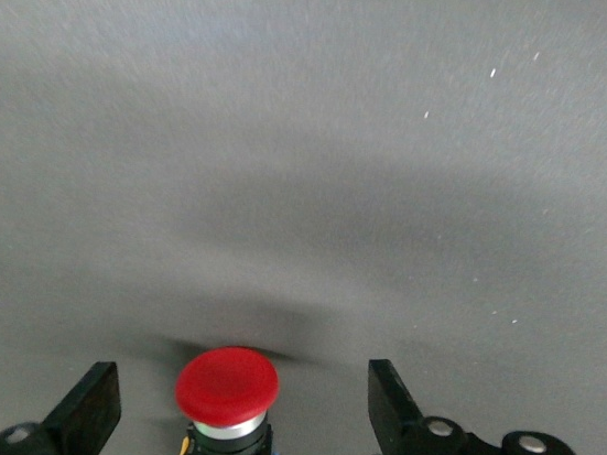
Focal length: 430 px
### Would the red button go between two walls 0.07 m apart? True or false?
true

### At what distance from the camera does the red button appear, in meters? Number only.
0.159

